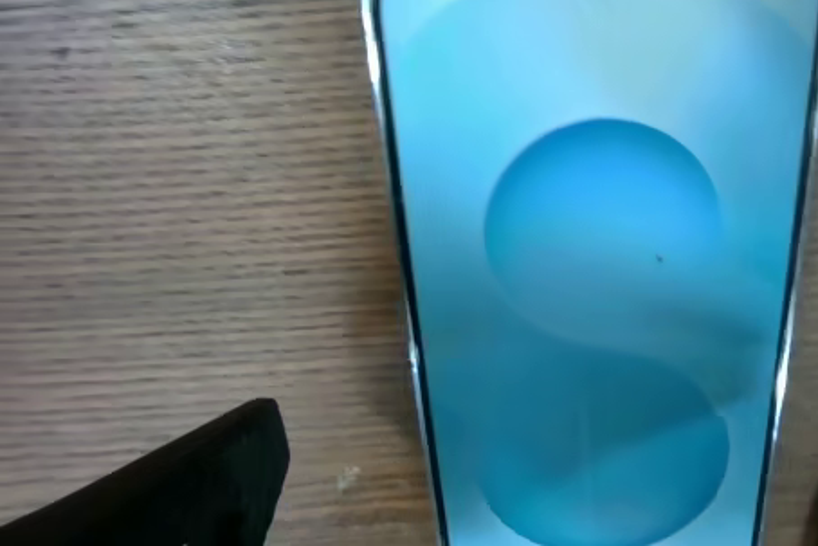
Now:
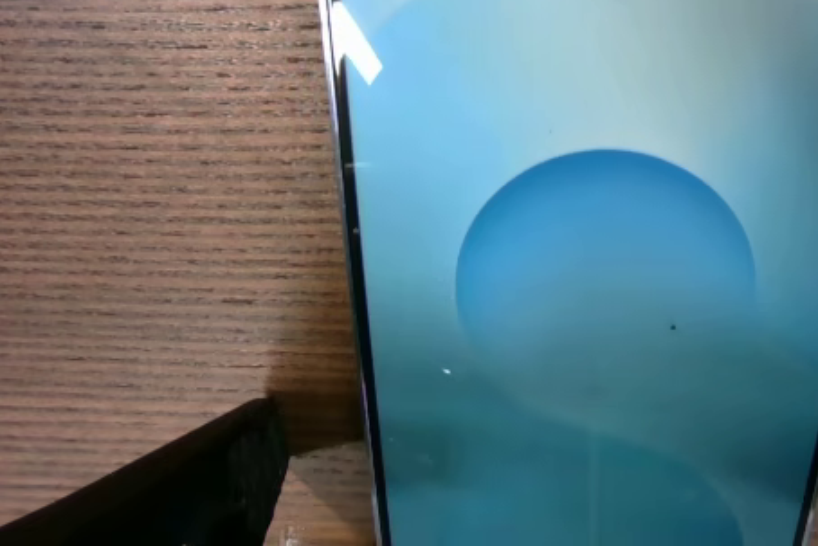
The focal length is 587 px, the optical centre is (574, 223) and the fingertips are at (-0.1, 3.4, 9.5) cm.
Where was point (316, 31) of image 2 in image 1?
[360, 41]
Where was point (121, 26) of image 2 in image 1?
[192, 47]
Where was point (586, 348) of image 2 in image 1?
[591, 283]
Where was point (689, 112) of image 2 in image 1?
[660, 87]
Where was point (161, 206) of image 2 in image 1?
[226, 195]
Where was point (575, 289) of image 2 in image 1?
[580, 235]
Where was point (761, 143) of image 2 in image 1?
[717, 107]
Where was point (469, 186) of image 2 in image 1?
[491, 157]
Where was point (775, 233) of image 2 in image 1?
[732, 176]
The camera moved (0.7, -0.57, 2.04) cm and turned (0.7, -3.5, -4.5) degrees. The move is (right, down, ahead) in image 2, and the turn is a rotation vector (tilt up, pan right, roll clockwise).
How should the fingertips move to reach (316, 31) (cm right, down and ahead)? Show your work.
In image 1: (360, 41)
Lens distortion: small
With the camera's turn undone = (360, 41) rotated by (-0.7, 3.5, 4.5) degrees = (415, 38)
Parallax in x = 415 − 316 = 99 px
Pixels from centre = 415 − 574 = -159 px
Depth = (focal length × move right − pixels from centre × move ahead) / parallax = (587 × 0.7 − (-159) × 2.04) / 99 = (410.9 − (-324.36)) / 99 = 735.26 / 99 = 7.4 cm
Right of the camera = (x − centre x) × depth / focal length = (316 − 574) × 7.4 / 587 = -3.3 cm
Down from the camera = (y − centre y) × depth / focal length = (31 − 223) × 7.4 / 587 = -2.4 cm
Offset = (right, down, depth) − fingertips = (-3.3, -2.4, 7.4) − (-0.1, 3.4, 9.5) = (-3.2, -5.8, -2.1) cm
Between the fingers? no
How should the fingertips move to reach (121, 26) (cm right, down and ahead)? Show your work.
In image 1: (192, 47)
Lens distortion: small
With the camera's turn undone = (192, 47) rotated by (-0.7, 3.5, 4.5) degrees = (256, 34)
Parallax in x = 256 − 121 = 135 px
Pixels from centre = 256 − 574 = -318 px
Depth = (focal length × move right − pixels from centre × move ahead) / parallax = (587 × 0.7 − (-318) × 2.04) / 135 = (410.9 − (-648.72)) / 135 = 1059.62 / 135 = 7.8 cm
Right of the camera = (x − centre x) × depth / focal length = (121 − 574) × 7.8 / 587 = -6.0 cm
Down from the camera = (y − centre y) × depth / focal length = (26 − 223) × 7.8 / 587 = -2.6 cm
Offset = (right, down, depth) − fingertips = (-6.0, -2.6, 7.8) − (-0.1, 3.4, 9.5) = (-5.9, -6.0, -1.7) cm
Between the fingers? no
